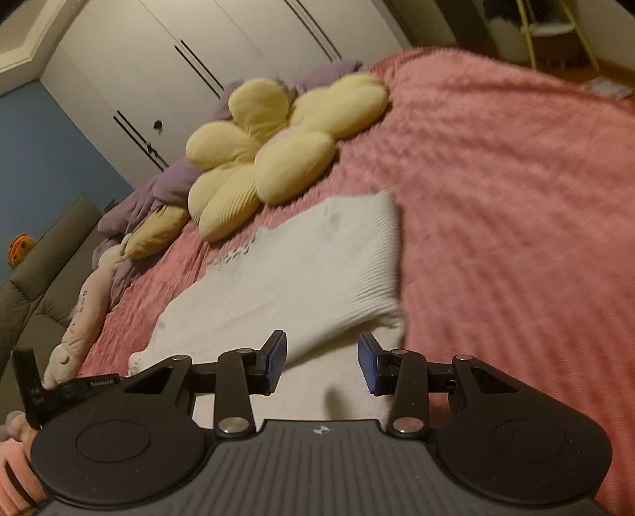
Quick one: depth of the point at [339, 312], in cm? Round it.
The depth is 22 cm.
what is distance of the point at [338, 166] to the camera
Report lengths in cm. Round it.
Somewhere near 42 cm.
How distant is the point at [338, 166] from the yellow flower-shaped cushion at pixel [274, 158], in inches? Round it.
That's roughly 5 in.
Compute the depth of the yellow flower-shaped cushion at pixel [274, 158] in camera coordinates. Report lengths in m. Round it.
Close to 0.47 m.
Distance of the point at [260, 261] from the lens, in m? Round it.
It's 0.37 m away.
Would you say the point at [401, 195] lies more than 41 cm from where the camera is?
No
